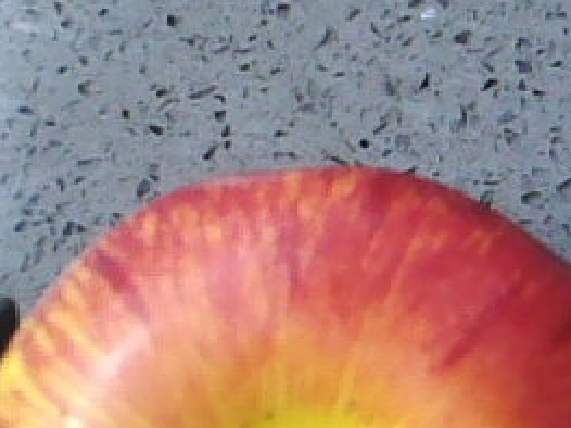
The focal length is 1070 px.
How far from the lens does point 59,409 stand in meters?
0.093

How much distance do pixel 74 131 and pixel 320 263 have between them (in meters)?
0.089

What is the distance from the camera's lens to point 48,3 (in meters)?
0.177

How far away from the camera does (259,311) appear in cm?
9.1

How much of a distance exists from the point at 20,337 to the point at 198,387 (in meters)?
0.020

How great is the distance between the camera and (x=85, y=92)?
17.3cm

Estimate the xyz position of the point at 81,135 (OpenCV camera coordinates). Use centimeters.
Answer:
(-3.2, -1.3, 17.2)

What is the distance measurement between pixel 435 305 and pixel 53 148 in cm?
9.7

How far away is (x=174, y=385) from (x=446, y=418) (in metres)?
0.022

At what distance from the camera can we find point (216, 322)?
91 mm

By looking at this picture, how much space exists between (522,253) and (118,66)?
9.5 centimetres

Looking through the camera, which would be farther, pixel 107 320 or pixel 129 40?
pixel 129 40

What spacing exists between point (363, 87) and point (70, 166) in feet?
0.157

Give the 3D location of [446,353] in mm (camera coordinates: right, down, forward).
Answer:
(13, 11, 88)

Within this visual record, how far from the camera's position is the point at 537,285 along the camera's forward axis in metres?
0.093

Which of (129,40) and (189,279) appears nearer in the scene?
(189,279)

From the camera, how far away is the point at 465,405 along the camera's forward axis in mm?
87

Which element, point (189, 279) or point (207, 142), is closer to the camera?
point (189, 279)

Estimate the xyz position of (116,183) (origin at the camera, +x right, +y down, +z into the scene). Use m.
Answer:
(-0.026, -0.005, 0.169)

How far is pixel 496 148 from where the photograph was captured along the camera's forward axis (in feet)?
0.537

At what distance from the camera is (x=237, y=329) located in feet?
0.296
